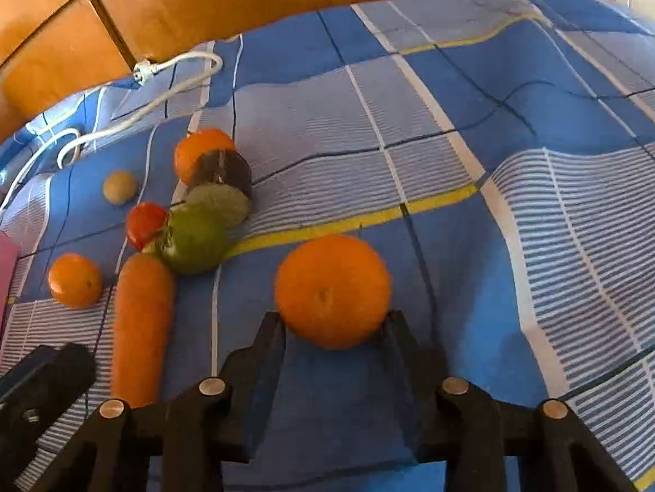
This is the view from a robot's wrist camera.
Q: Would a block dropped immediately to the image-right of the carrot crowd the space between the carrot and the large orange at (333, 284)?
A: yes
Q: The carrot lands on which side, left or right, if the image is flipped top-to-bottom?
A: left
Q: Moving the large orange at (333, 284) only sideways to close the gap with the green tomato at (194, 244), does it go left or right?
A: left
